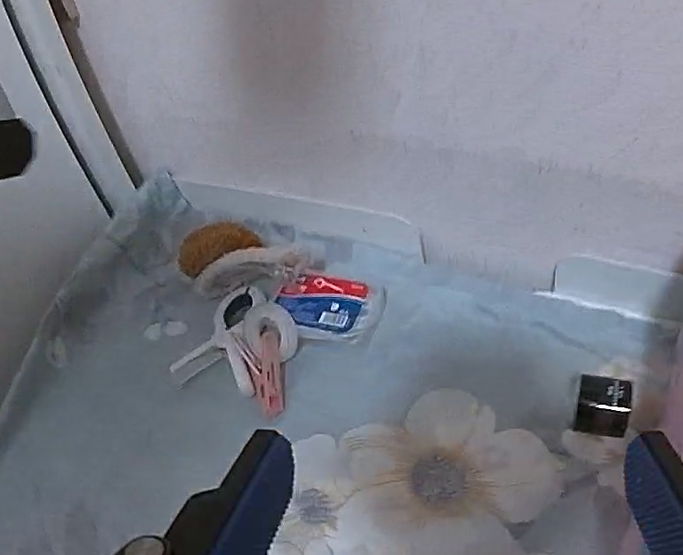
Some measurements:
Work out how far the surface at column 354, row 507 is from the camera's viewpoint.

0.333 metres

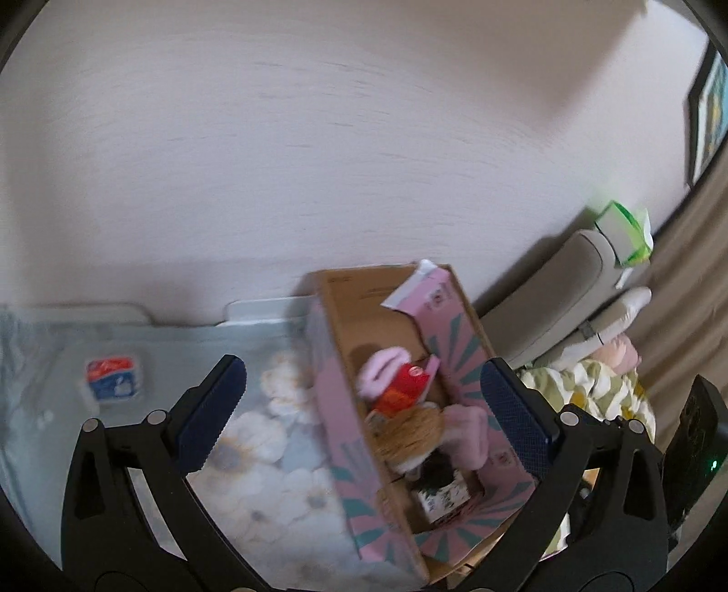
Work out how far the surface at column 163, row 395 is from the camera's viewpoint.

0.228 metres

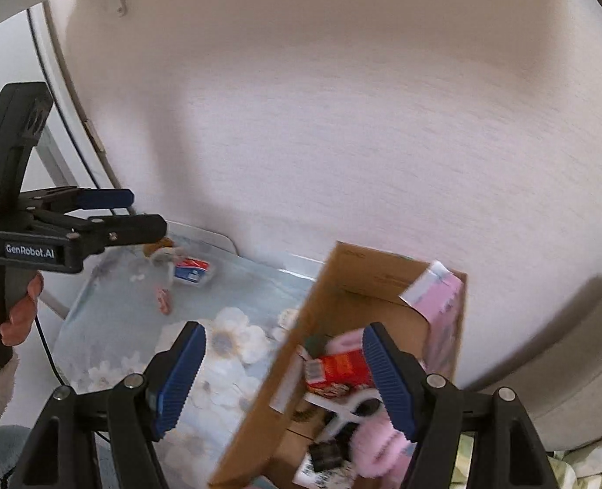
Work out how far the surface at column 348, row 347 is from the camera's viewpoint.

0.303 metres

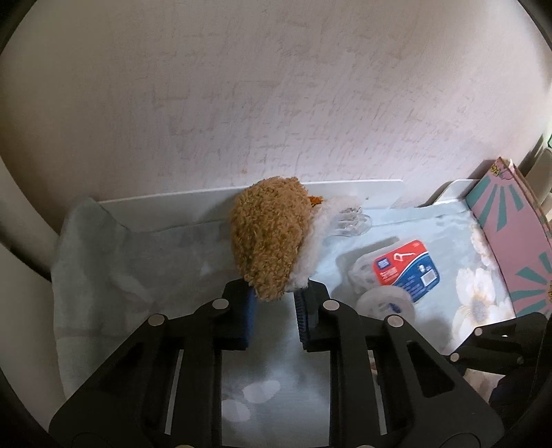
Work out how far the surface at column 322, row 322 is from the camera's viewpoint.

0.074 metres

